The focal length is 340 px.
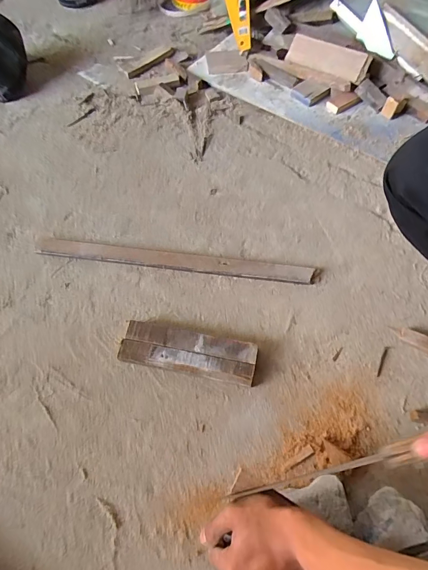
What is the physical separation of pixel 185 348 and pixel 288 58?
71.7 centimetres

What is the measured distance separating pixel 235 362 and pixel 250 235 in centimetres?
24.4

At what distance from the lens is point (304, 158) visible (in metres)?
0.709

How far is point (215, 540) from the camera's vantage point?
14.18 inches

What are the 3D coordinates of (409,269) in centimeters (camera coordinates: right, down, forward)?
(33.7, -2.8, 57.9)

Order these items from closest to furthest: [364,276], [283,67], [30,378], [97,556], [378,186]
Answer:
1. [97,556]
2. [30,378]
3. [364,276]
4. [378,186]
5. [283,67]

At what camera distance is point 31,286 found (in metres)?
0.582

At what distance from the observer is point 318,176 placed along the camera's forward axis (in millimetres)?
683

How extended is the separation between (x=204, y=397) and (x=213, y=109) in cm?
63.2

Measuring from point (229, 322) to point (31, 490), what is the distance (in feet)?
1.180

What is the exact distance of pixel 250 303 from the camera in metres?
0.565

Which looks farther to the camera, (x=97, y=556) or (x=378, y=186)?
(x=378, y=186)

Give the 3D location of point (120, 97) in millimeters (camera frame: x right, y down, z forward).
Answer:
(-219, -439, 788)

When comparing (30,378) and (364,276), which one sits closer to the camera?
(30,378)

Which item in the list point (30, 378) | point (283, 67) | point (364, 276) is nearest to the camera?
point (30, 378)

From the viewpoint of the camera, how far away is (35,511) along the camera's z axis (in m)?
0.440

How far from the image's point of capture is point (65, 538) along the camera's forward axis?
1.399 feet

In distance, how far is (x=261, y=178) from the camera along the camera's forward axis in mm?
681

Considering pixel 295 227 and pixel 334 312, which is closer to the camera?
pixel 334 312

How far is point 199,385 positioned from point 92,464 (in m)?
0.179

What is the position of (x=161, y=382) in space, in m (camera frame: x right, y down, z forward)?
(-0.079, 0.147, 0.510)

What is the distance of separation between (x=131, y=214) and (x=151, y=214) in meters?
0.039

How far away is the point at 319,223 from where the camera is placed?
631 millimetres
